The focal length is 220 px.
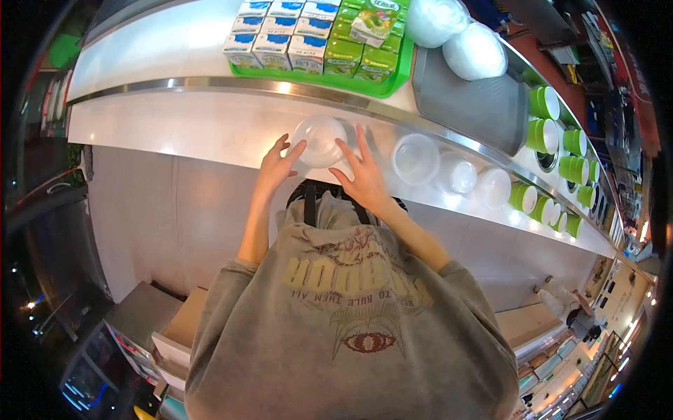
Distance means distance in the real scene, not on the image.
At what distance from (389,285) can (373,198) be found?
0.18m

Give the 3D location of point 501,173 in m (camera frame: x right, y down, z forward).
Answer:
(0.544, -0.110, 0.563)

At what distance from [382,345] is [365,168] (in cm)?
30.8

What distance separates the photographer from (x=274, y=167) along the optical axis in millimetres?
392

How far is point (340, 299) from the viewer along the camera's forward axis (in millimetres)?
277

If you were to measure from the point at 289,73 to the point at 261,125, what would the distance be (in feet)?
0.61

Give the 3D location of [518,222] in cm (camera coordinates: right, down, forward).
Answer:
(81.0, 7.4, 71.7)

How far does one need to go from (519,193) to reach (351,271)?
724 mm

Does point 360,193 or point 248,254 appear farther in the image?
point 360,193

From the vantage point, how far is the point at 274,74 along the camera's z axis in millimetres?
391

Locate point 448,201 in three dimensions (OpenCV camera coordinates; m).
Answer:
(0.371, -0.015, 0.659)

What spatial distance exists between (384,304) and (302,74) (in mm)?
452

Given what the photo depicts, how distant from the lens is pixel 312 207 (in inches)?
18.59

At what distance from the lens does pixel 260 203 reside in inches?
14.81

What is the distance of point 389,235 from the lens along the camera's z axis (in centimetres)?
46.1

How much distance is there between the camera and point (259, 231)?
1.257ft

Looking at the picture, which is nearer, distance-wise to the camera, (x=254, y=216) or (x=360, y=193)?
(x=254, y=216)

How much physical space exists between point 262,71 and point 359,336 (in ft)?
1.70

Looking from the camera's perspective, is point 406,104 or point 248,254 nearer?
point 248,254

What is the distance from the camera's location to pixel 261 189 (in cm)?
38.1

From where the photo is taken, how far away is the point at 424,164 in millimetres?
575
